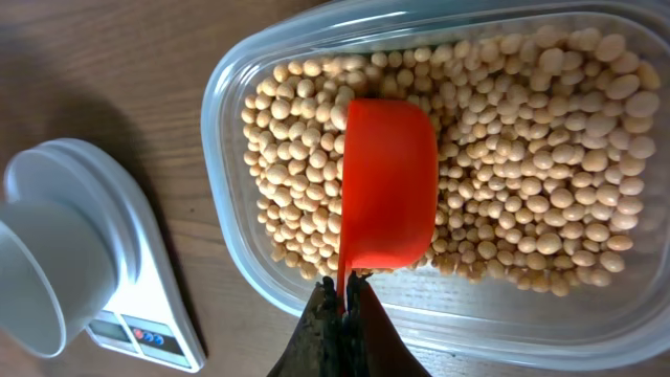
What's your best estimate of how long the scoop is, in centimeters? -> 5.3
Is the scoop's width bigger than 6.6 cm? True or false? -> False.
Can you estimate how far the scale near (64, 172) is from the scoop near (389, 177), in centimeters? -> 25.6
